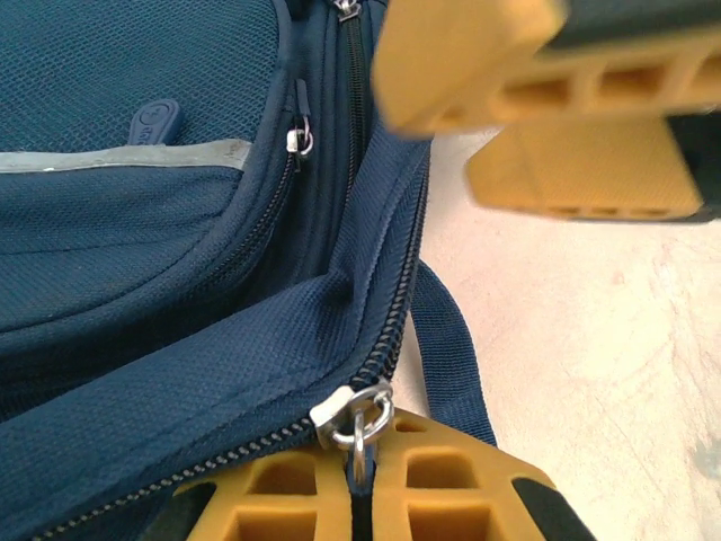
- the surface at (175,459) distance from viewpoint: 6.3 centimeters
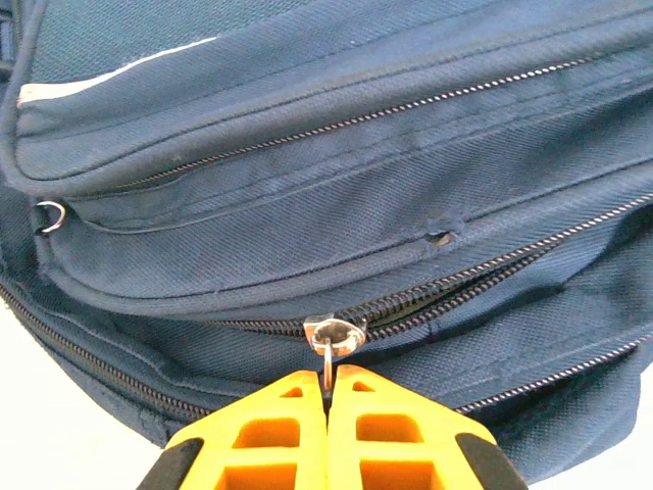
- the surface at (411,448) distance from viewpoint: 6.0 centimeters
